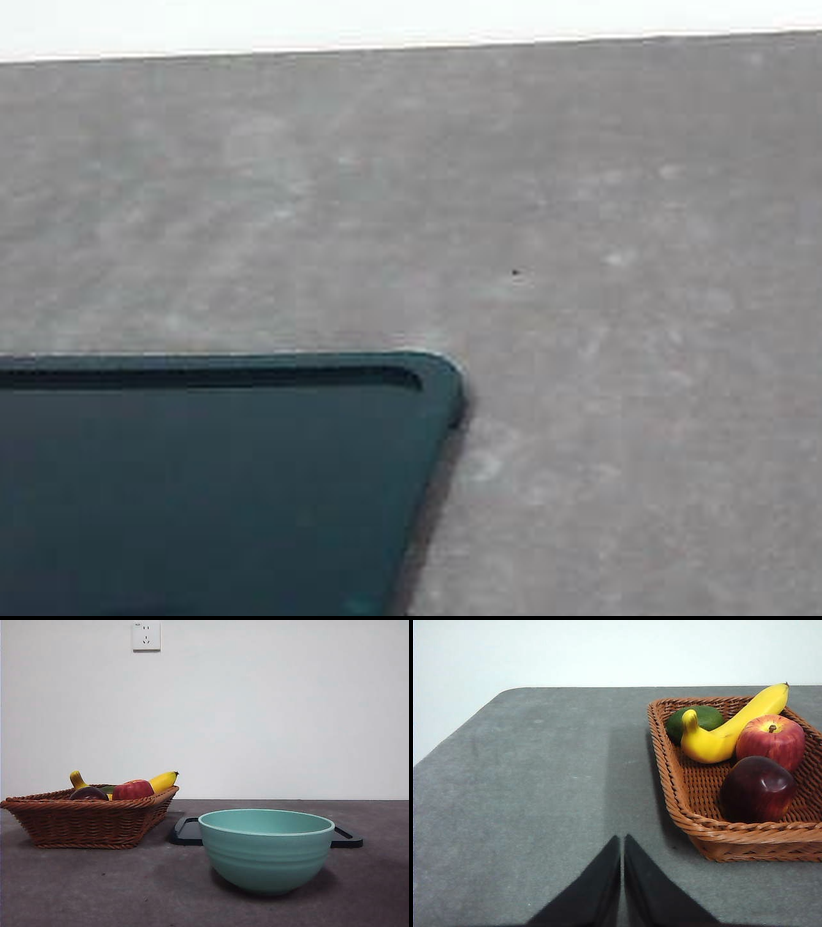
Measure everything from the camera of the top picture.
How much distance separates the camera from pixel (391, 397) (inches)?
The camera's distance to pixel (391, 397) comes out to 15.3 in.

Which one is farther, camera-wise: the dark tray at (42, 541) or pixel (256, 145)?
Depth comparison of the dark tray at (42, 541) and pixel (256, 145): the farther is pixel (256, 145).

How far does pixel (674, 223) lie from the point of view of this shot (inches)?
Pixel (674, 223) appears at a camera distance of 18.9 in.

